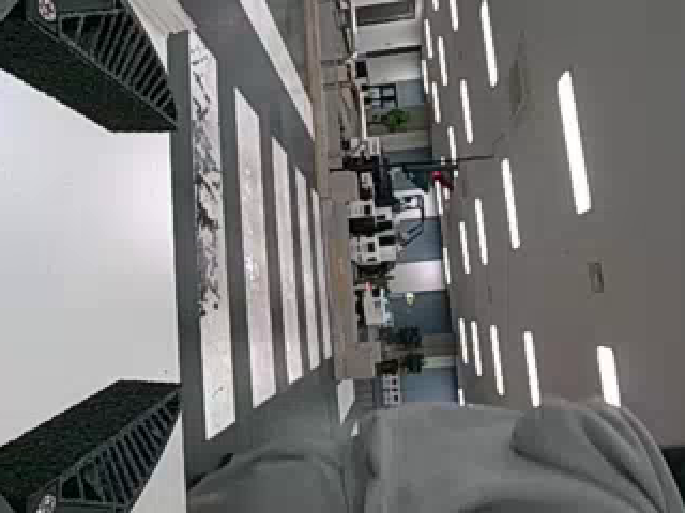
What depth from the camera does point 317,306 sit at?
5742 millimetres

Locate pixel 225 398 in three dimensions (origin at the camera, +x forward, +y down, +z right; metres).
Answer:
(2.641, 0.805, -0.658)

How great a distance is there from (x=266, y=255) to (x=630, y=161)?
108.04 inches

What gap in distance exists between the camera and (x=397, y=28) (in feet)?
38.791

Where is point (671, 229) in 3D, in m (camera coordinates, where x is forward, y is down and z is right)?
(2.748, -0.162, 1.992)

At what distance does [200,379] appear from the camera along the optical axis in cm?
233.9

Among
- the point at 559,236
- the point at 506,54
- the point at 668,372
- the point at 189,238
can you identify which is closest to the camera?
the point at 189,238

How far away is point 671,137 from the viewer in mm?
2665

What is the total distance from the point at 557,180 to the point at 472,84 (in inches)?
170.20

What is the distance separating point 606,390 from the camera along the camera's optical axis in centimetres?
381.1

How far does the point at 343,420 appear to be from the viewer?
268.77 inches

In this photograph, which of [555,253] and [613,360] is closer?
[613,360]

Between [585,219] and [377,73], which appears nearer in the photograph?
[585,219]

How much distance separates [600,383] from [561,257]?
1281mm

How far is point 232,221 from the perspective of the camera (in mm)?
3029

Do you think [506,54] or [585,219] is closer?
[585,219]

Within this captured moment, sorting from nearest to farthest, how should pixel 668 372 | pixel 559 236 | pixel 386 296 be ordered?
pixel 668 372
pixel 559 236
pixel 386 296

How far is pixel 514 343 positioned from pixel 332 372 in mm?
2815

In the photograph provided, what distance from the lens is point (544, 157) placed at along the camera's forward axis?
16.084 feet

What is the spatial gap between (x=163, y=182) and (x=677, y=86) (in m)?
3.020

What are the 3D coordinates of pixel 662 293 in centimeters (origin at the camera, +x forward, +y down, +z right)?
(291.6, 24.1, 205.6)

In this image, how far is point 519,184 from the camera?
19.687 feet

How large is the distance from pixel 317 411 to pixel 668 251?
369.6 cm
